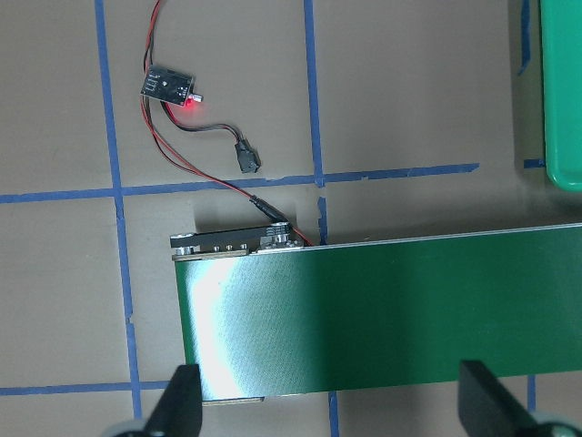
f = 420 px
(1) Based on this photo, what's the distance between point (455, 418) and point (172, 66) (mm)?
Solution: ~537mm.
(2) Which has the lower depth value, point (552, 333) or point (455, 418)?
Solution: Point (552, 333).
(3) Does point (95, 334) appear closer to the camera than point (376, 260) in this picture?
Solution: Nope.
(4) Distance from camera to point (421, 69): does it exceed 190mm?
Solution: Yep.
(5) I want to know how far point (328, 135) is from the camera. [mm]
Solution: ~490mm.
